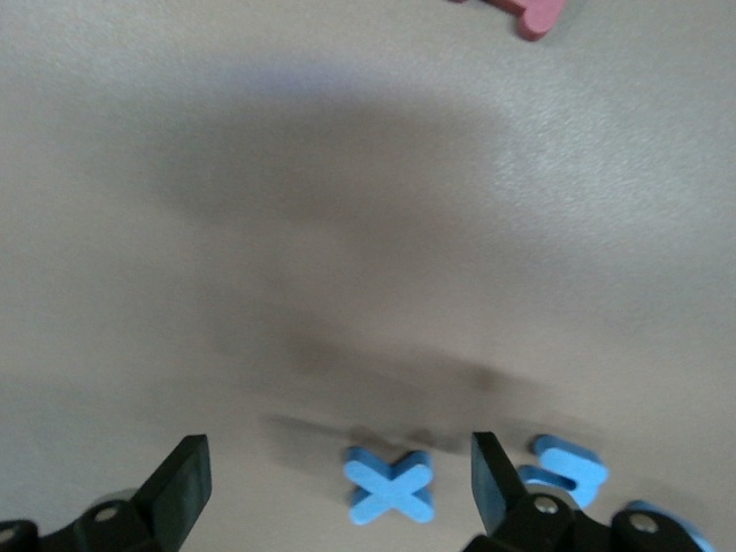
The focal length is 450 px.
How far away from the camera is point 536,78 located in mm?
125

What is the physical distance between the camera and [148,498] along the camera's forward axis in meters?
0.11

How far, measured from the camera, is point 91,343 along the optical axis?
0.541ft

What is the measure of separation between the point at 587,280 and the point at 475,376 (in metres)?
0.05

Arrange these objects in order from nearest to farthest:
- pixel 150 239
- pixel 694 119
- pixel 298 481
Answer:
pixel 694 119
pixel 150 239
pixel 298 481

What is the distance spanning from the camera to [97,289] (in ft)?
0.52

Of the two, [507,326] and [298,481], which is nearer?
[507,326]

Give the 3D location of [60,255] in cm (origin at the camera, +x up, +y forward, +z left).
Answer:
(0.8, 15.6, 11.0)

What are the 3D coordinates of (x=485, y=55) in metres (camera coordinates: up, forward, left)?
(0.063, 0.124, -0.032)

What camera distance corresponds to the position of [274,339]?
6.18 inches

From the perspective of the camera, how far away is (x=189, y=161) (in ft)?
0.47

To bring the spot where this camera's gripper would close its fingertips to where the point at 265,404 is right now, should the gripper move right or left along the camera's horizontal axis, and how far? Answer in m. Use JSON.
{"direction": "left", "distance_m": 0.028}

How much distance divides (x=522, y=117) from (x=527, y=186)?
20 mm

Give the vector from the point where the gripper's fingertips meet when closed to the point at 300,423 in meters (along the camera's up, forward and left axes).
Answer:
(0.005, 0.002, 0.015)

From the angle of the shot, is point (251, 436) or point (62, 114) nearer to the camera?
point (62, 114)

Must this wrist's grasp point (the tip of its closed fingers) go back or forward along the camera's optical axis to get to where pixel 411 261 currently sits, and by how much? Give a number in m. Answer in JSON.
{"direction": "back", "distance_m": 0.020}

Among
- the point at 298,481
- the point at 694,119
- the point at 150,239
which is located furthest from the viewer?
the point at 298,481

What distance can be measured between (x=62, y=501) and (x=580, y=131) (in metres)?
0.24

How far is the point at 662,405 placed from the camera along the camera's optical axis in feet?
0.49

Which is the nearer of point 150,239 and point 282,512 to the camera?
point 150,239

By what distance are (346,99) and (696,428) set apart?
0.521 ft

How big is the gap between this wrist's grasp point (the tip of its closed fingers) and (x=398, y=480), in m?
0.03

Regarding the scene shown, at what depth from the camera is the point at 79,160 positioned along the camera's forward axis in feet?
0.48

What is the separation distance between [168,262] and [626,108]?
0.494 ft

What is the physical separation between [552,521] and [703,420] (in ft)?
0.29

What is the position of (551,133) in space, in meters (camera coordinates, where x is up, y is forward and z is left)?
(0.042, 0.128, -0.052)

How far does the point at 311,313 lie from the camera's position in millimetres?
152
